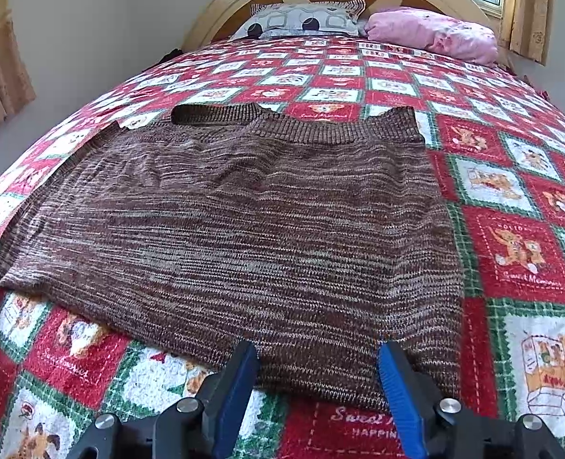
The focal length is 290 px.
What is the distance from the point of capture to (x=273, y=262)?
153mm

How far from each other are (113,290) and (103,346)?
0.119 feet

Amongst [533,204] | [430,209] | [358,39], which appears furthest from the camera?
[358,39]

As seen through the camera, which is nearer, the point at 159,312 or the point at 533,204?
the point at 159,312

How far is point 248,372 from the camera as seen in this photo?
0.307 ft

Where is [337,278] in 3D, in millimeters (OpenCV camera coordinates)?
(27, 24, 140)

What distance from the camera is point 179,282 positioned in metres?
0.15

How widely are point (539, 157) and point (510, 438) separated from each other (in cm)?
39.5

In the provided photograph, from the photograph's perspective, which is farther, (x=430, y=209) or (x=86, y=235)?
(x=86, y=235)

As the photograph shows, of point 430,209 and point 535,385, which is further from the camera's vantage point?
point 430,209

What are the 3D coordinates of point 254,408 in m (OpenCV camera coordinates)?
(-0.013, 0.073, 0.105)

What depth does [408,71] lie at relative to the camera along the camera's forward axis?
1.754 feet

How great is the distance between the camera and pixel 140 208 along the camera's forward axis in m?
0.20

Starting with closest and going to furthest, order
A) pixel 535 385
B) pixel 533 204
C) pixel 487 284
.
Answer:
1. pixel 535 385
2. pixel 487 284
3. pixel 533 204

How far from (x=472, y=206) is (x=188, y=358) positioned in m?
0.22

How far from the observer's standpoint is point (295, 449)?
3.50 inches

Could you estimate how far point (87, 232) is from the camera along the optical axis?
20.4cm

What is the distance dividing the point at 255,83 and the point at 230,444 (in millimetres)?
523

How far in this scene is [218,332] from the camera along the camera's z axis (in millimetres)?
128

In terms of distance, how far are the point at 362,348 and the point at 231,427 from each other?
0.07 m

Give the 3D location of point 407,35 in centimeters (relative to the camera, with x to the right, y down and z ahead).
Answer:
(46.4, -81.2, 91.6)

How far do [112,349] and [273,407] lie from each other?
96 mm

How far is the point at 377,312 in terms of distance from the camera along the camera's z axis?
4.84 inches
